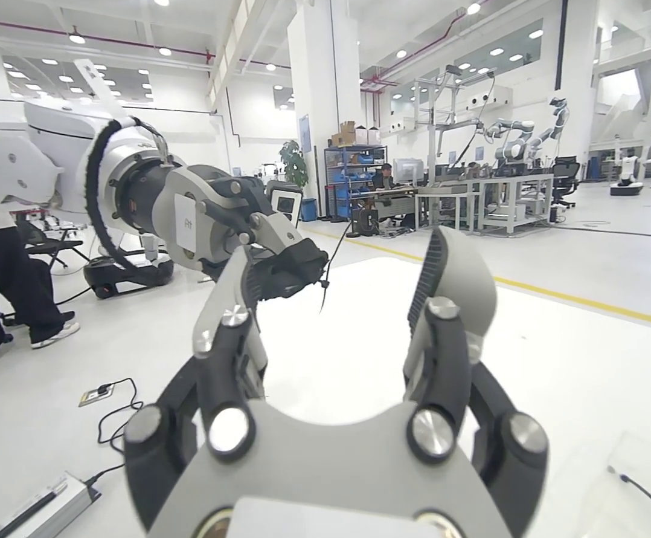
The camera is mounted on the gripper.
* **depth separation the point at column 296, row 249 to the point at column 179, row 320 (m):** 1.92
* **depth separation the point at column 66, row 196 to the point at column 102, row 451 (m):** 0.89
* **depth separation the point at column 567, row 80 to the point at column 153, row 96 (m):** 1.48
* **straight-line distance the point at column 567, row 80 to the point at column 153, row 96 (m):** 9.51
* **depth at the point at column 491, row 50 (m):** 5.68
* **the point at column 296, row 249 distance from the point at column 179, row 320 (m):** 2.23
